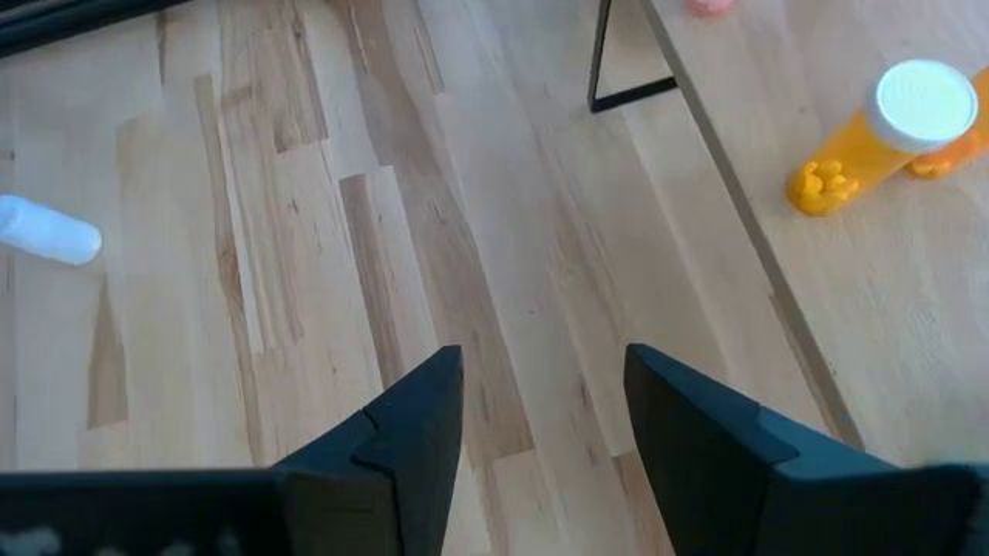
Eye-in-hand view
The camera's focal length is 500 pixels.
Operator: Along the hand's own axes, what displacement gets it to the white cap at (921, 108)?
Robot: Right by 4.2 inches; up by 2.0 inches; forward by 2.1 inches
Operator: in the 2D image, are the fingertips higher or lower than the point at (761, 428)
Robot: Higher
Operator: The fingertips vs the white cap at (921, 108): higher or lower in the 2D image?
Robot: Lower
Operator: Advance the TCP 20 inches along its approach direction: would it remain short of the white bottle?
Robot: No
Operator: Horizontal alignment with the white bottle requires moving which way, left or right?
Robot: Left
